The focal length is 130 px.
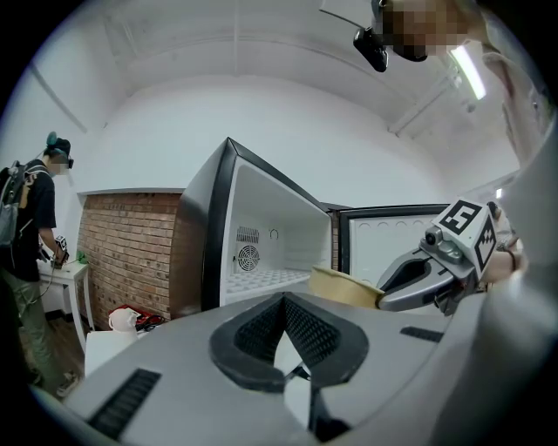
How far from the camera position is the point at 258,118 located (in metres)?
0.923

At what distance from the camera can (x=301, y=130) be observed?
971mm

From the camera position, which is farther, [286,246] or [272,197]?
[286,246]

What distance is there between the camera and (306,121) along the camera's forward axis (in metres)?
1.009

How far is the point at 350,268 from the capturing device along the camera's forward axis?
0.372m

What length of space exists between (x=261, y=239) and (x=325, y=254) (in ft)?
0.759

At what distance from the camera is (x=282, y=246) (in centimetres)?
54.3

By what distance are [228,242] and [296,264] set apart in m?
0.268

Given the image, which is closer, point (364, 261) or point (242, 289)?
point (242, 289)

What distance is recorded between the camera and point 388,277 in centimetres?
15.4

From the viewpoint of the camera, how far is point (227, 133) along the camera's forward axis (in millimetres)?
844

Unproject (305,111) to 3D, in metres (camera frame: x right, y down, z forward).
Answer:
(0.248, -1.092, 1.042)

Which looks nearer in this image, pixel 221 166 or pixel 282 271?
pixel 221 166

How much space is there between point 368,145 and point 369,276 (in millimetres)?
1441

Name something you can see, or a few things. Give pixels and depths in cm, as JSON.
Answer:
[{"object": "tray", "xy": [343, 287], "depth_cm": 15.3}]

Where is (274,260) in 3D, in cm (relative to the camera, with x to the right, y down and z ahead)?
(-2.3, 14.2, 49.9)

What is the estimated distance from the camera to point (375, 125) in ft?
4.190

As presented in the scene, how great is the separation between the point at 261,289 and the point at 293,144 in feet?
3.349
